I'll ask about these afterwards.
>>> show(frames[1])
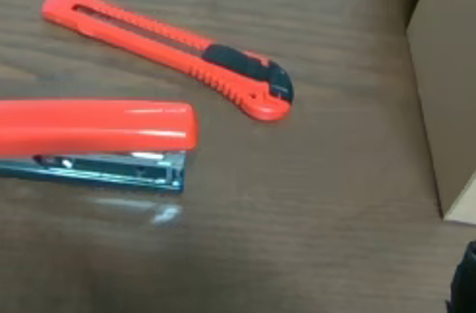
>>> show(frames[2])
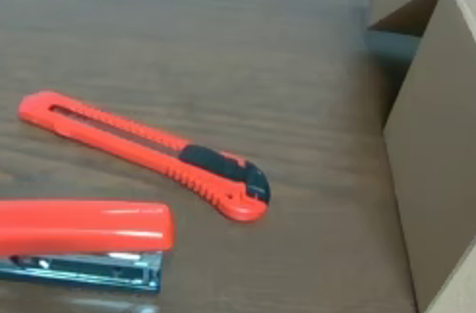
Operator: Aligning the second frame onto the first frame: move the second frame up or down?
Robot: Up.
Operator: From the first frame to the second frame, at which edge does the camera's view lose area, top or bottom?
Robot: Bottom.
